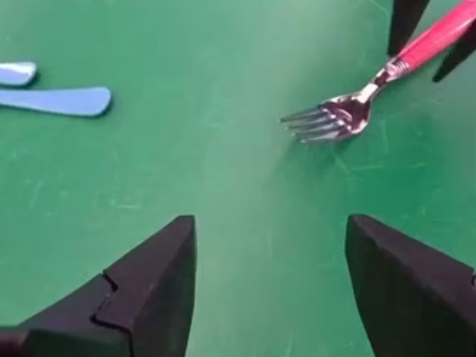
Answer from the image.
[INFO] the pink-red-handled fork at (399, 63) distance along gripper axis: 16.9 cm
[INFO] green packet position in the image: can't see any green packet
